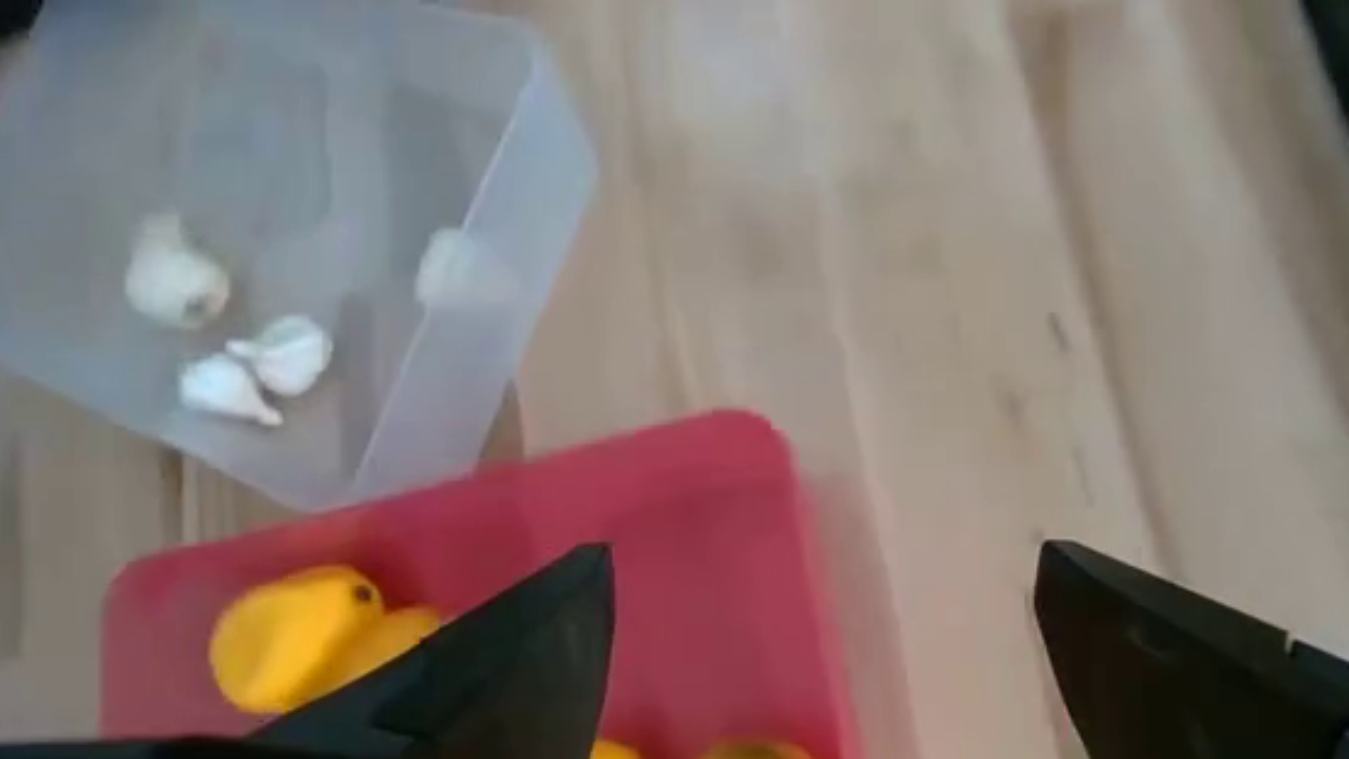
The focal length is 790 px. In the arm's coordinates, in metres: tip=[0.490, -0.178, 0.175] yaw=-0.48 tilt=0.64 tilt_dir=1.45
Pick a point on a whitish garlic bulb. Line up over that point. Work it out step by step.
Whitish garlic bulb: at (218, 389)
Going straight down, the gripper lands at: (923, 610)
Offset right in the image ~ -0.292 m
Offset up in the image ~ 0.091 m
Image right, in the arm's axes = (cos(yaw), sin(yaw)) = (cos(-0.48), sin(-0.48)) = (0.887, -0.462)
Image up, in the arm's axes = (-sin(yaw), cos(yaw)) = (0.462, 0.887)
Move = offset right * image right + offset up * image up = -0.292 * (0.887, -0.462) + 0.091 * (0.462, 0.887) = (-0.217, 0.216) m
Target = tip + move = (0.490, -0.178) + (-0.217, 0.216) = (0.273, 0.038) m
Length of the move = sqrt((-0.217)**2 + 0.216**2) = 0.306 m
Lined up to begin with (within 0.02 m)? 0.306 >= 0.02, so no
